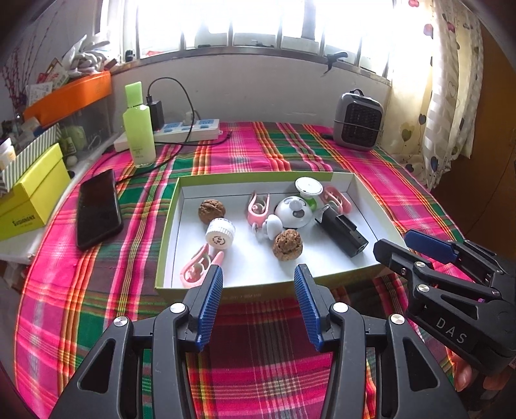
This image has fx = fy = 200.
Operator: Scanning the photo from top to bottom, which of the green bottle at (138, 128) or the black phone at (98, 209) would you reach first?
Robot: the green bottle
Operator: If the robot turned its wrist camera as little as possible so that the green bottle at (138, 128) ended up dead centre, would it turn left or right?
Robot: left
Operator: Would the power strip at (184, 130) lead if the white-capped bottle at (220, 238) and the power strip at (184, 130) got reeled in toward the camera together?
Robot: no
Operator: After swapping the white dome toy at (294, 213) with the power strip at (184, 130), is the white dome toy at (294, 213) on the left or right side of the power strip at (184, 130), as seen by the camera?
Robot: left
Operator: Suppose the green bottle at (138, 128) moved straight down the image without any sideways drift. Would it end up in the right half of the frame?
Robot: no
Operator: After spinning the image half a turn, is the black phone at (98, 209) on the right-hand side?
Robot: yes
